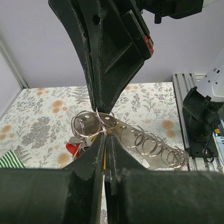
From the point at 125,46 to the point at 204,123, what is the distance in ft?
1.373

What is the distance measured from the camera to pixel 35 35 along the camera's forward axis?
2.455 feet

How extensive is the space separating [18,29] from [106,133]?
2.580 feet

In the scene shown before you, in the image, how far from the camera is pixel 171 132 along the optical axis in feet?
1.915

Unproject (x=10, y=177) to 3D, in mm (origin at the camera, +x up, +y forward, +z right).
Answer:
(-12, 32, -18)

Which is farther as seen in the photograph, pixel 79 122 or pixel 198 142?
pixel 198 142

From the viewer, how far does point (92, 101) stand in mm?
156

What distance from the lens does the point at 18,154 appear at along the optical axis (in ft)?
1.980

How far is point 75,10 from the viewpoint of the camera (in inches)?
6.42

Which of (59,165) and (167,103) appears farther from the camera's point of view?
(167,103)

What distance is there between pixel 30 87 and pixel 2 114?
22.4 centimetres

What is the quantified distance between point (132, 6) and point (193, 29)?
1.990ft

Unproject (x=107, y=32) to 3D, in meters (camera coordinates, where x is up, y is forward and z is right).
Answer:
(0.076, 0.174, -0.004)

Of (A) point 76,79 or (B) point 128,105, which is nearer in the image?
(B) point 128,105

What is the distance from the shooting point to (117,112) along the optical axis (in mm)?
684

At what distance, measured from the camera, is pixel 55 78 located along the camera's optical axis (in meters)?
0.890

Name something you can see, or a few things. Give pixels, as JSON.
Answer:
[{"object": "keyring", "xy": [99, 125]}]

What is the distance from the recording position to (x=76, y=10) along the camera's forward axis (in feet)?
0.536
